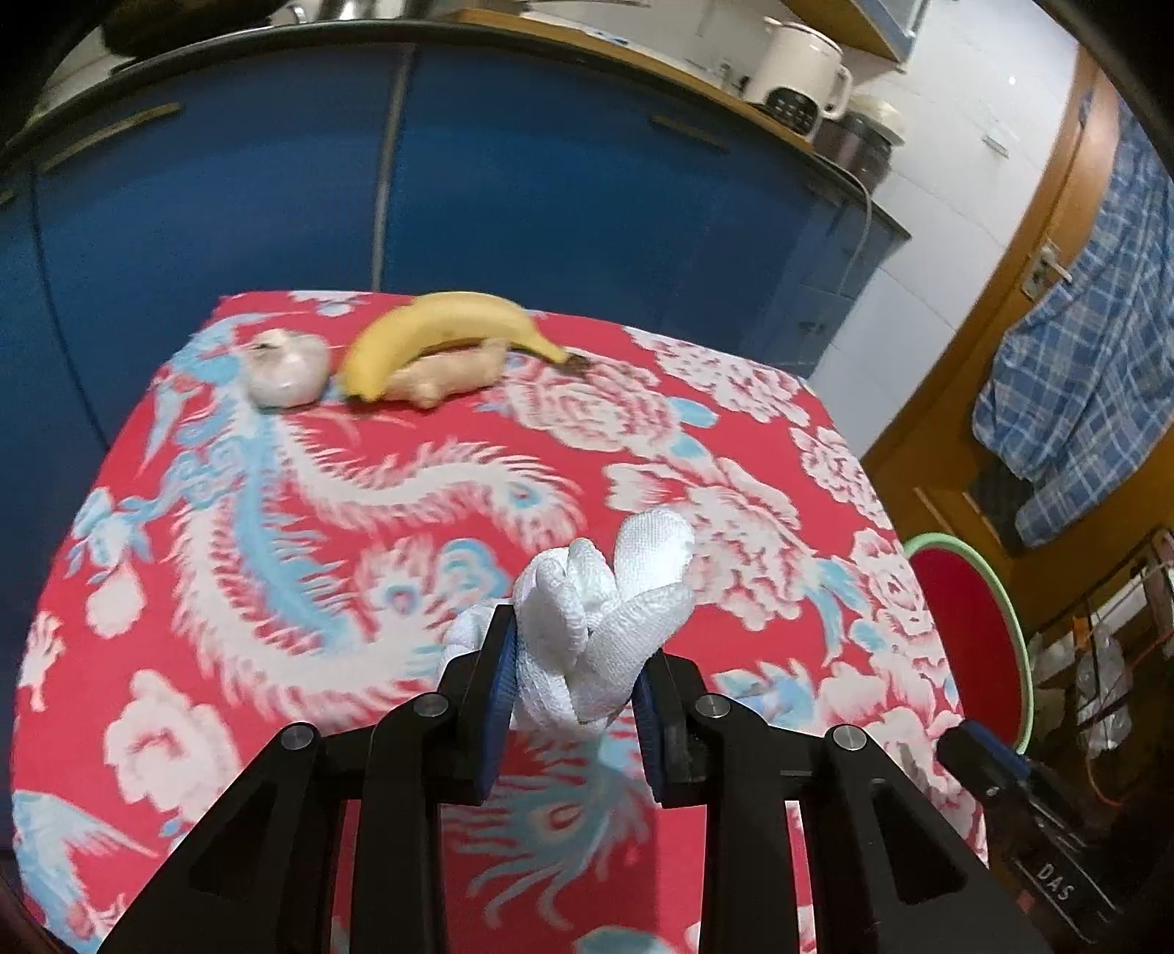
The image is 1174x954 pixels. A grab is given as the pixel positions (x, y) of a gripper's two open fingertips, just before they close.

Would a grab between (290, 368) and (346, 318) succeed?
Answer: No

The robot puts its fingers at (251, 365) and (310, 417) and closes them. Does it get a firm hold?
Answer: Yes

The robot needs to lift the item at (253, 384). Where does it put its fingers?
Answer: [[228, 418], [340, 347]]

